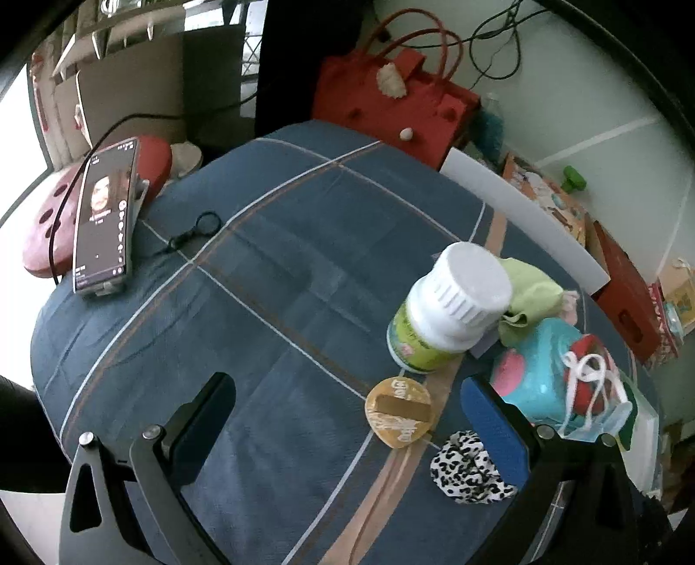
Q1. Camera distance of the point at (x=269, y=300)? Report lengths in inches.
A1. I'd estimate 8.3in.

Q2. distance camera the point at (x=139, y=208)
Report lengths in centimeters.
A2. Looks like 21.8cm.

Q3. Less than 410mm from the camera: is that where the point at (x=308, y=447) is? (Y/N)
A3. Y

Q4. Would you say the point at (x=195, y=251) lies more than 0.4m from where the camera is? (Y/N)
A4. N

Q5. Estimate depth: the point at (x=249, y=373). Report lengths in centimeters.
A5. About 17.9cm.

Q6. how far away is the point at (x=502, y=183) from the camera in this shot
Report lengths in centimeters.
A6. Roughly 37.1cm.

